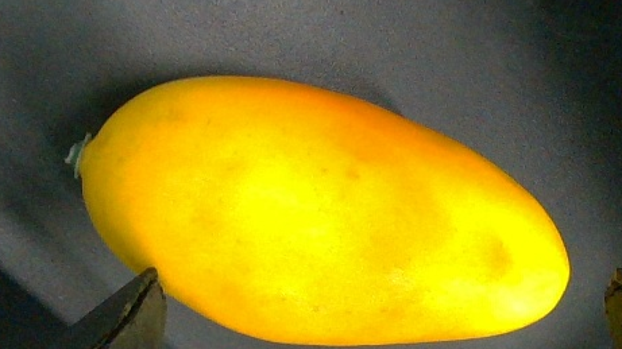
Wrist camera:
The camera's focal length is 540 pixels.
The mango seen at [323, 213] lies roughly 0.016 metres from the fingertips.
